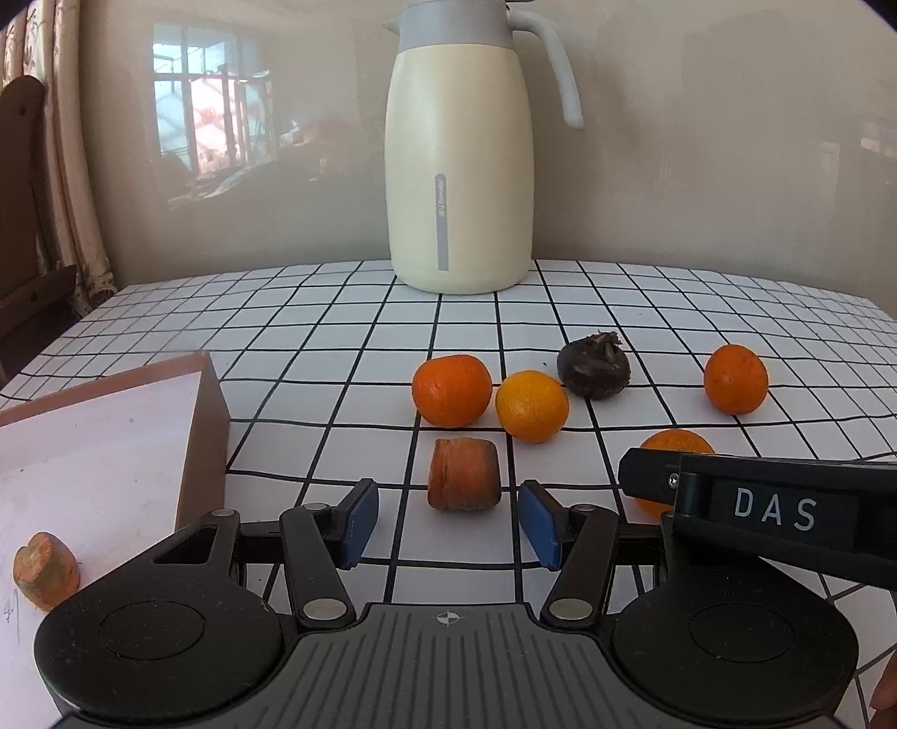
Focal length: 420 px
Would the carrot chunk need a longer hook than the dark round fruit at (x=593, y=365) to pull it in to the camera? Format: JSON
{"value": "no"}
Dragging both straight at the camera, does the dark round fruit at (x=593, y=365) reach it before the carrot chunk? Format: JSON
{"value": "no"}
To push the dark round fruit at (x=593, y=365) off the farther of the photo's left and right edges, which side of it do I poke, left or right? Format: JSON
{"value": "right"}
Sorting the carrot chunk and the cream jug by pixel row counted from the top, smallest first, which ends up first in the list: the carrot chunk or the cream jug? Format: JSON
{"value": "the cream jug"}
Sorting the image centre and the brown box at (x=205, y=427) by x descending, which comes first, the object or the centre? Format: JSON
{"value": "the centre"}
